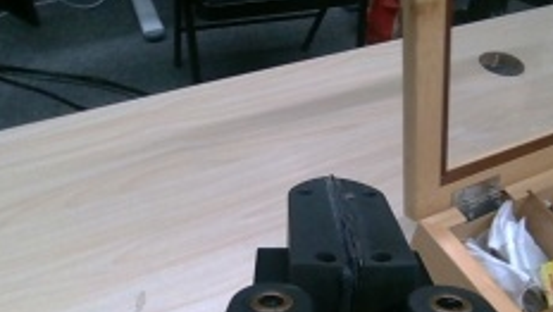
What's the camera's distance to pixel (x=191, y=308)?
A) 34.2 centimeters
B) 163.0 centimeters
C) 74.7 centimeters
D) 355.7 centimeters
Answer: A
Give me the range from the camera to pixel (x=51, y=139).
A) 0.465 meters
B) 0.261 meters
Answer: A
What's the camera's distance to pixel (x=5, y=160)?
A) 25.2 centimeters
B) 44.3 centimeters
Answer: B
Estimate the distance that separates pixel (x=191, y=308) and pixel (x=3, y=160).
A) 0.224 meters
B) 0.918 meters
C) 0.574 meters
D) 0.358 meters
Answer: A
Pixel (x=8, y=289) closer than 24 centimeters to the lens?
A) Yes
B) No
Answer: B
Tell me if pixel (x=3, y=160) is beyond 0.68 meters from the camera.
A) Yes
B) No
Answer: B
